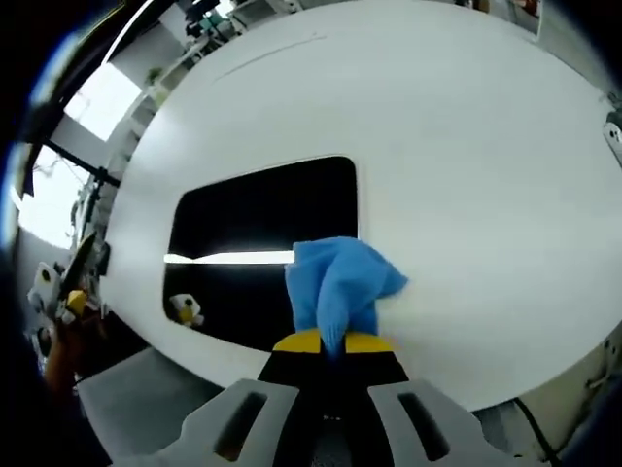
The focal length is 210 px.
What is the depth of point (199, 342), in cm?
16.2
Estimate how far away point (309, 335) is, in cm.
9.4
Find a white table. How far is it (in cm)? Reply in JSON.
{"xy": [466, 175], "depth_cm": 13.0}
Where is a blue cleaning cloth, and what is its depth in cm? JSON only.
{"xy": [337, 280], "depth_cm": 10.4}
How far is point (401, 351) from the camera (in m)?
0.11
